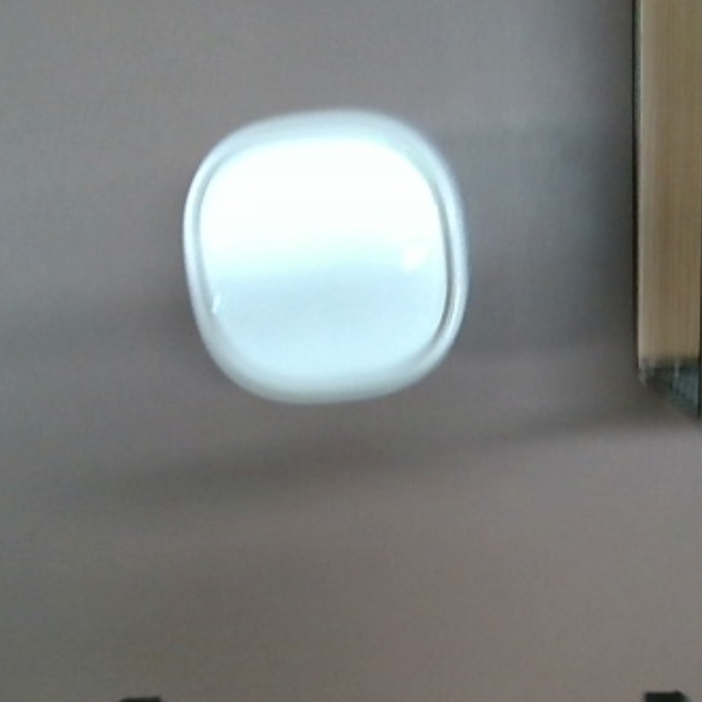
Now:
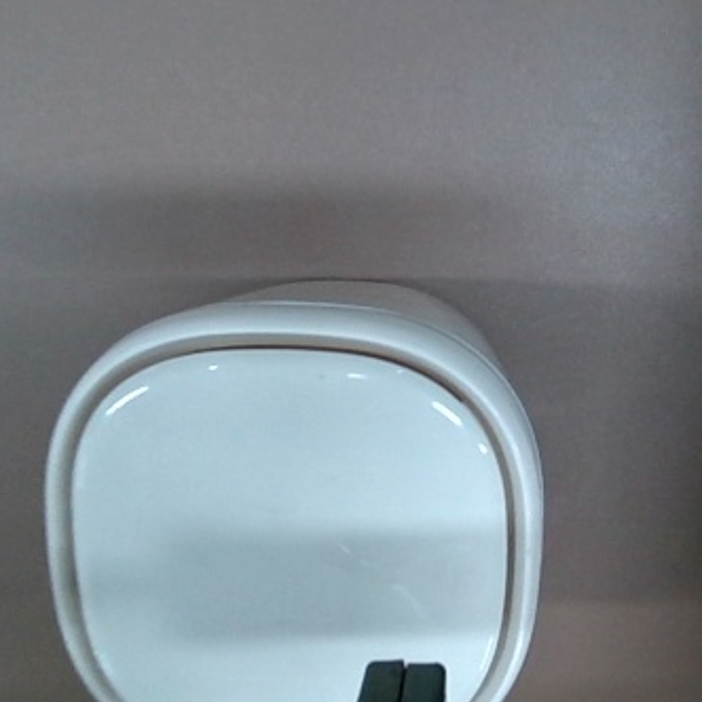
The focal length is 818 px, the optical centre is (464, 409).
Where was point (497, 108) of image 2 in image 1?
[421, 16]
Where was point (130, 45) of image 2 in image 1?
[183, 8]
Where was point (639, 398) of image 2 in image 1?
[543, 198]
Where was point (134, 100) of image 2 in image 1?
[189, 43]
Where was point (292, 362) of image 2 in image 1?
[313, 140]
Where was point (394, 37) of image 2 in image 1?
out of view
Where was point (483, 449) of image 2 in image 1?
[423, 177]
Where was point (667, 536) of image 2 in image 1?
[577, 294]
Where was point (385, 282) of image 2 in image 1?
hidden
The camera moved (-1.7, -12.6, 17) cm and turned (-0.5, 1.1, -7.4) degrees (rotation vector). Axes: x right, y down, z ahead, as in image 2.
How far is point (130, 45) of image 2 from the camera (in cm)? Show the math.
In image 1: (183, 8)
Lens distortion: small
Corrected for the turn = (183, 8) rotated by (0.5, -1.1, 7.4) degrees = (219, -38)
Disparity in x = 219 − 130 = 89 px
Pixels from centre = 219 − 464 = -245 px
Depth = (focal length × move right − pixels from centre × move ahead) ÷ disparity = (818 × (-1.7) − (-245) × 17) ÷ 89 = (-1390.6 − (-4165)) ÷ 89 = 2774.4 ÷ 89 = 31.2 cm
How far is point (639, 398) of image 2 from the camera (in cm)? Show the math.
In image 1: (543, 198)
Lens distortion: small
Corrected for the turn = (543, 198) rotated by (0.5, -1.1, 7.4) degrees = (554, 202)
Disparity in y = 202 − 398 = -196 px
Pixels from centre = 202 − 409 = -207 px
Depth = (focal length × move down − pixels from centre × move ahead) ÷ disparity = (818 × (-12.6) − (-207) × 17) ÷ (-196) = (-10306.8 − (-3519)) ÷ (-196) = -6787.8 ÷ (-196) = 34.6 cm
